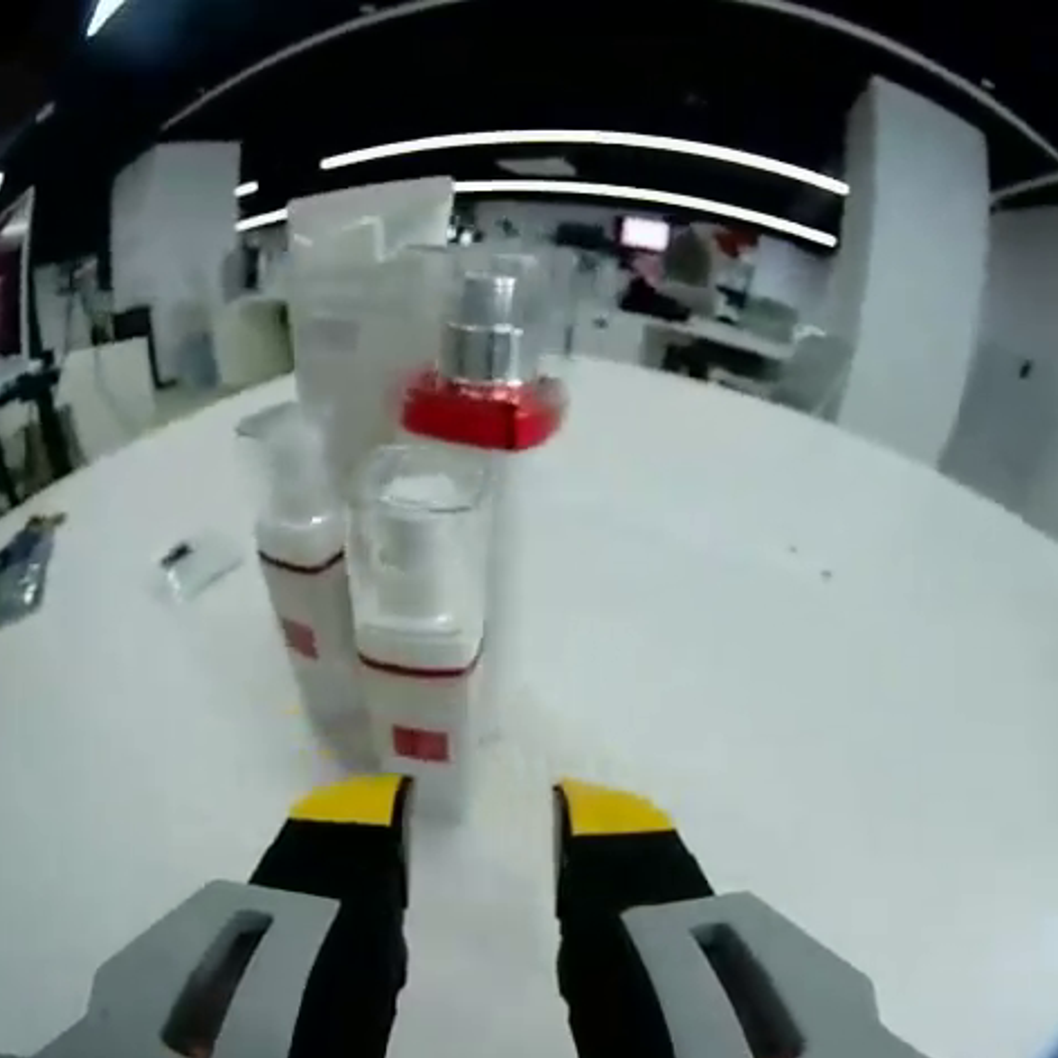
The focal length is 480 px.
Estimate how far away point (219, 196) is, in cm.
269.0
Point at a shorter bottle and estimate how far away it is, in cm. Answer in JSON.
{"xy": [418, 544], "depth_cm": 9.0}
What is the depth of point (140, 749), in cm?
15.4
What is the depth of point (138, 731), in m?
0.161
